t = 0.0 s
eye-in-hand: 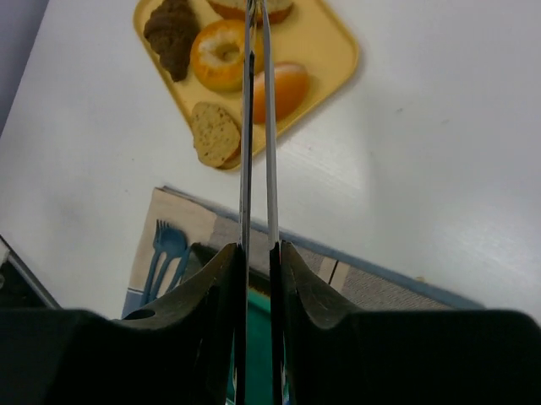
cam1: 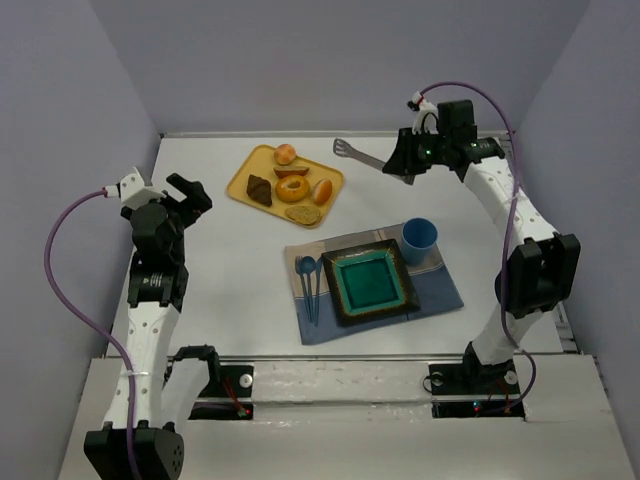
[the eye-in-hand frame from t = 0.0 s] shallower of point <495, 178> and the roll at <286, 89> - point <495, 178>
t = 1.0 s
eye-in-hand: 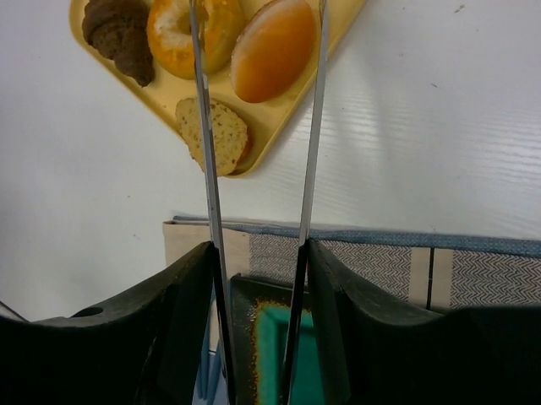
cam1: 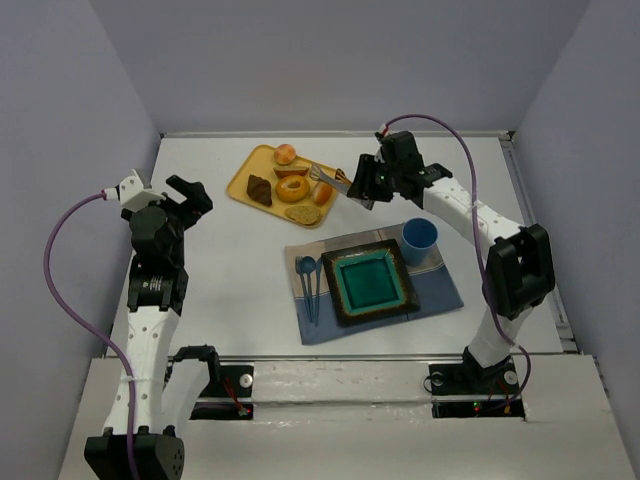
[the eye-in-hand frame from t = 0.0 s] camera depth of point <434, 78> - 32.2 cm
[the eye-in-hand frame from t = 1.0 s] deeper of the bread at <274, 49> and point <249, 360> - point <249, 360>
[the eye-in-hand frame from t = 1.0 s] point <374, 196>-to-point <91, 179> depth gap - 16.4 cm
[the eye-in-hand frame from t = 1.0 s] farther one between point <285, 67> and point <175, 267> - point <285, 67>
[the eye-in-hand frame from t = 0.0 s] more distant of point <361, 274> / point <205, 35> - point <205, 35>
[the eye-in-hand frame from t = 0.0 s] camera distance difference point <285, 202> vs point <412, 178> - 5.6 cm
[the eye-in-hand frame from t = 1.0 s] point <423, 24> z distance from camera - 23.1 cm
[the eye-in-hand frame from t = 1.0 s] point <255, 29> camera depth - 23.3 cm
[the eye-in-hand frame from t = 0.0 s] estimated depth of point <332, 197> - 36.2 cm
